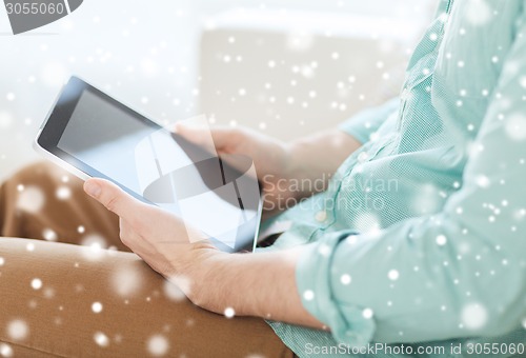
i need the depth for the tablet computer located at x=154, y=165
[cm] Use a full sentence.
Seen from the camera, the tablet computer located at x=154, y=165 lies at a depth of 88.0 centimetres.
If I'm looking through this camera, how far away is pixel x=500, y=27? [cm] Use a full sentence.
The camera is separated from pixel x=500, y=27 by 68.7 centimetres.
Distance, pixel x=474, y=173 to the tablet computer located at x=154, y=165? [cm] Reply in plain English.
Straight-line distance, pixel x=474, y=173 to the tablet computer located at x=154, y=165: 33.5 centimetres.
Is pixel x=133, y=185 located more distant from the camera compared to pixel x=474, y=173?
Yep.
